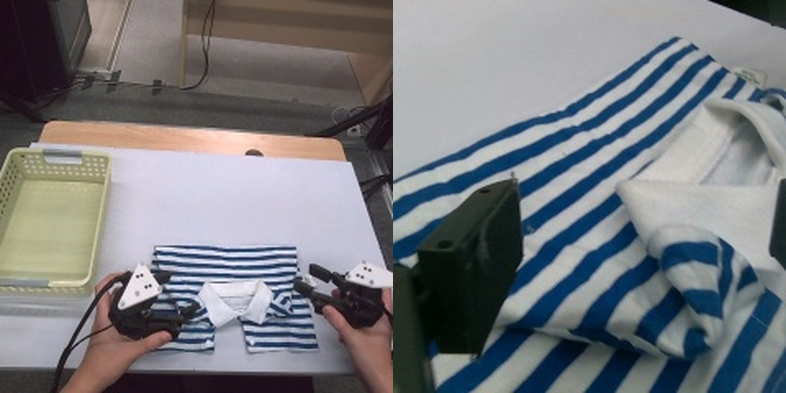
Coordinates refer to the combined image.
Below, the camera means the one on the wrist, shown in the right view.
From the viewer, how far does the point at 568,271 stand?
16.5cm

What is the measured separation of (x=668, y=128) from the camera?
249mm

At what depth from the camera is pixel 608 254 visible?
17.3 cm

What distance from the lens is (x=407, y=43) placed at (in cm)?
29.8

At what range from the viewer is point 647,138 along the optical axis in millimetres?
239

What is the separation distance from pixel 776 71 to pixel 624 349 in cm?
31.4

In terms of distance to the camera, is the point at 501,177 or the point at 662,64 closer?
the point at 501,177

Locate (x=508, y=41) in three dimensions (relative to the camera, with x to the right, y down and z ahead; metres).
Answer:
(-0.071, -0.135, 0.315)

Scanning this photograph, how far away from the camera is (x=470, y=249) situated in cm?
6.8

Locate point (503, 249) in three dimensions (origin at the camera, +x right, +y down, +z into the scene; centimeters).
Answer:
(-2.0, 1.2, 8.3)

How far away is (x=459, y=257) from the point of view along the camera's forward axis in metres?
0.064

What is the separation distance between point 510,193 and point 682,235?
0.097 metres

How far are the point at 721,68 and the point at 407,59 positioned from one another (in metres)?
0.263

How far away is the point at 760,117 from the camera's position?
21.9cm

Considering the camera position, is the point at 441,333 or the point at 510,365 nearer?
the point at 441,333

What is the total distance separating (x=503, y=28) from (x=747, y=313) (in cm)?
31.1

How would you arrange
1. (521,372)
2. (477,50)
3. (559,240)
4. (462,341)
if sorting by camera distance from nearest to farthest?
(462,341) < (521,372) < (559,240) < (477,50)

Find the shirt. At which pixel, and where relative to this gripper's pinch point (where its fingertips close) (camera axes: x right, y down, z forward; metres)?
(592, 188), offset (-0.015, -0.006, 0.091)
